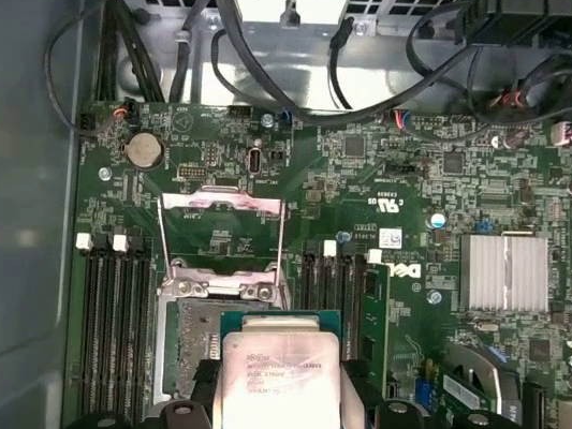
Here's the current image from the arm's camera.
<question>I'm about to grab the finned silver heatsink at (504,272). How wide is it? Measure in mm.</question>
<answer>I'd put it at 46 mm.</answer>
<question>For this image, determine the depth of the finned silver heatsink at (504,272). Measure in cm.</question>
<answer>The depth is 23.2 cm.</answer>
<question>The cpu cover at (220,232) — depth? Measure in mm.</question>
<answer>Estimated at 248 mm.</answer>
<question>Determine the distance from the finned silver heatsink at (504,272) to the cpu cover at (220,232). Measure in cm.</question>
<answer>It's about 16.0 cm.</answer>
